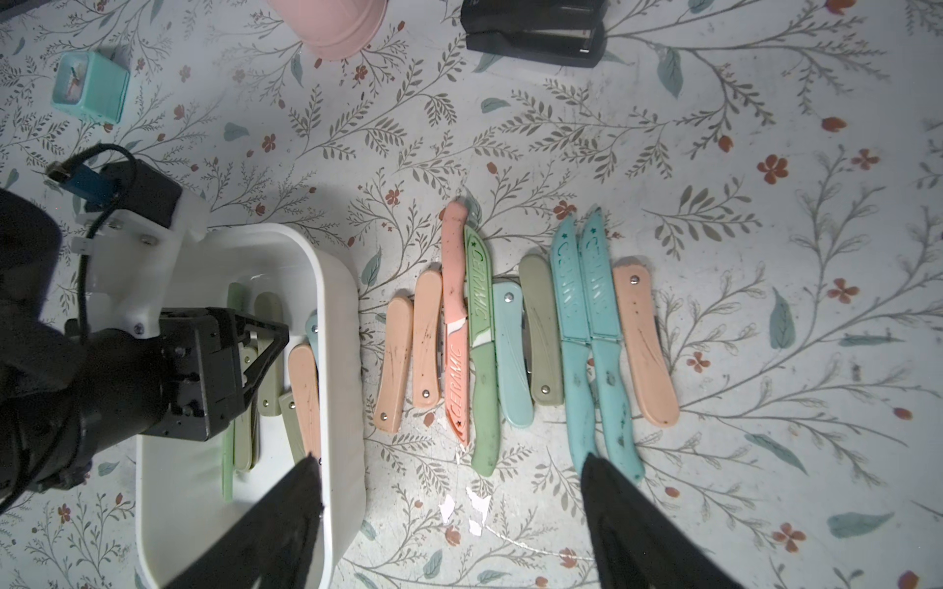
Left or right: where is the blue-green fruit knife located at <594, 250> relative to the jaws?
right
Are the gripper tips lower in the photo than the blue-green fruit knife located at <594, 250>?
yes
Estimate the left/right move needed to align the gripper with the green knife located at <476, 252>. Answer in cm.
1.3 right
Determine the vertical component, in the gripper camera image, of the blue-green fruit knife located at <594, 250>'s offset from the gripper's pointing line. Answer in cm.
0.7 up
